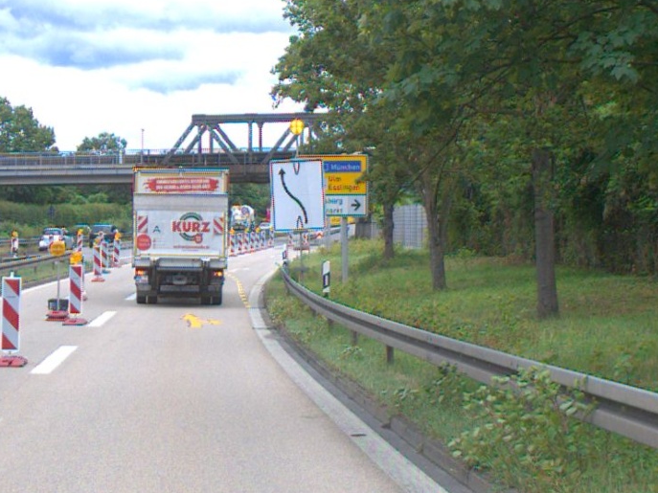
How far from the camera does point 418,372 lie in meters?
18.2

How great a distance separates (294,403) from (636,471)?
803 centimetres

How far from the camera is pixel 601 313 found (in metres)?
28.1

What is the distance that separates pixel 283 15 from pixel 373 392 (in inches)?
1582

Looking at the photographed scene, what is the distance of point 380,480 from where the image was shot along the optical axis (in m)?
11.6

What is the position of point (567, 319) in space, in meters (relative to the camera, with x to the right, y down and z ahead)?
(4.05, 1.18, 26.79)

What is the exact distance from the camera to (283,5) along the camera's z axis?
2194 inches

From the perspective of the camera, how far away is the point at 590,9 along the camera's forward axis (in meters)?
16.5

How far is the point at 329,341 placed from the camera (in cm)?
2510

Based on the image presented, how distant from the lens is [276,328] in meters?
33.5

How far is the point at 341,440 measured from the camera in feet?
46.3

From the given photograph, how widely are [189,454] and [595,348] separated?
862 centimetres

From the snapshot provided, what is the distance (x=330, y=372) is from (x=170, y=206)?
19476 mm

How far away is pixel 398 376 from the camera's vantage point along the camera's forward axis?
17.9 meters

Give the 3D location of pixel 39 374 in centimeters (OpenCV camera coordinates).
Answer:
(-403, 170, 2131)

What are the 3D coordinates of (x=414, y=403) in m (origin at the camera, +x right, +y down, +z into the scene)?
(0.83, 1.46, 15.23)

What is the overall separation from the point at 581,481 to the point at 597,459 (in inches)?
57.8
